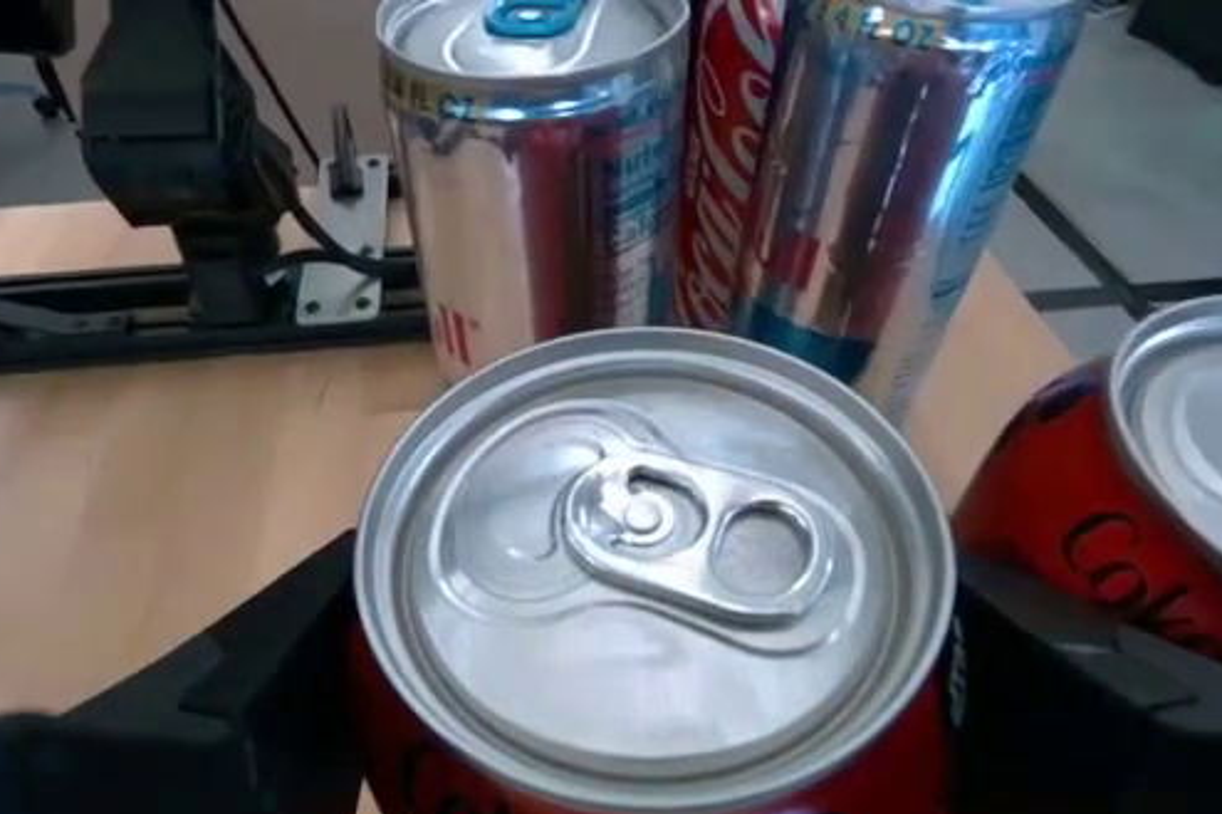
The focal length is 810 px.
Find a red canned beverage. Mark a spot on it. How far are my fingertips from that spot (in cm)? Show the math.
Where the fingertips would meet: at (634, 582), depth ≈ 10.9 cm
Red canned beverage: at (656, 572), depth ≈ 7.8 cm
Forward = object depth − fingertip depth = 7.8 − 10.9 = -3.1 cm
Right of the fingertips ≈ -0.1 cm
Down from the fingertips ≈ -0.6 cm
Distance = √(forward² + right² + down²) = √((-3.1)² + (-0.1)² + (-0.6)²) = 3.2 cm
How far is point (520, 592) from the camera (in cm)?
8.0
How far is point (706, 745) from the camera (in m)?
0.07
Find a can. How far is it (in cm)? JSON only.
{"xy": [918, 77], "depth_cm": 14.3}
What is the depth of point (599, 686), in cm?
7.2
